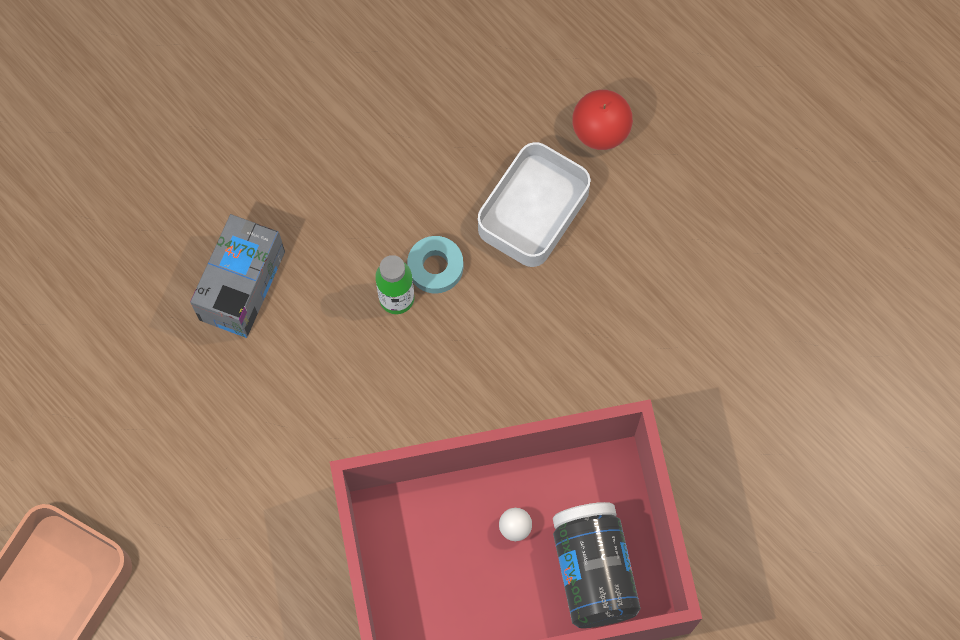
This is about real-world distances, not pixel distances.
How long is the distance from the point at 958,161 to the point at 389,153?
0.734 m

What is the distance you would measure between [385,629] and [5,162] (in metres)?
0.782

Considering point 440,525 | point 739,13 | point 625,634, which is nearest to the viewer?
point 625,634

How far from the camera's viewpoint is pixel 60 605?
2.124 meters

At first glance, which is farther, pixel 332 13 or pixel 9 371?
pixel 332 13

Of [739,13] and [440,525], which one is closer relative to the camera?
[440,525]

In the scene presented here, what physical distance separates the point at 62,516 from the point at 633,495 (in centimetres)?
68.6

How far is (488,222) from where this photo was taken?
7.451ft

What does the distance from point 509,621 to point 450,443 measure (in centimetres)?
23.2

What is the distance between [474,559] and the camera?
7.018 feet

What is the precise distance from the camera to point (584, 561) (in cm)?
205.9

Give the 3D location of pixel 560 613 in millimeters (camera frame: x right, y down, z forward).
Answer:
(96, 349, 2119)

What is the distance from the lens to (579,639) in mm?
1993

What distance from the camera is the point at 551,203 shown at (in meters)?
2.279

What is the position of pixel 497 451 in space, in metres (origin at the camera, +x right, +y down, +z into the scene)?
(0.021, 0.156, 2.118)

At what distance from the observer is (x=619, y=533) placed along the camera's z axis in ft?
6.837

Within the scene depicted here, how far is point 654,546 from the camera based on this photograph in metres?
2.143
